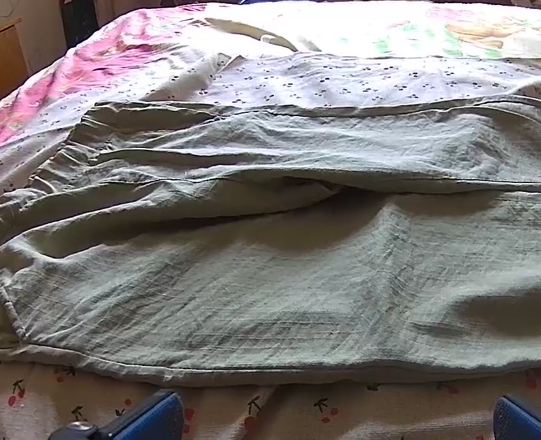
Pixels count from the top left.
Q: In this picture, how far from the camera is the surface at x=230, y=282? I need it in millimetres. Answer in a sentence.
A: The range from the camera to the surface at x=230, y=282 is 289 mm.
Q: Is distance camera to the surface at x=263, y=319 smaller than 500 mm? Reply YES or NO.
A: YES
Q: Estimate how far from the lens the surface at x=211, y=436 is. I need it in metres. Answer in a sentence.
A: The estimated depth of the surface at x=211, y=436 from the camera is 0.216 m.
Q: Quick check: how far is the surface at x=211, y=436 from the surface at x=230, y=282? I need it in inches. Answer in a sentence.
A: From the surface at x=211, y=436 to the surface at x=230, y=282 it is 3.9 in.
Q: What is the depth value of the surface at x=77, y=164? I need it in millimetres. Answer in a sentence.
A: The surface at x=77, y=164 has a depth from the camera of 452 mm.
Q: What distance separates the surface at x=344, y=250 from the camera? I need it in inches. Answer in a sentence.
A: The surface at x=344, y=250 has a depth from the camera of 11.6 in.
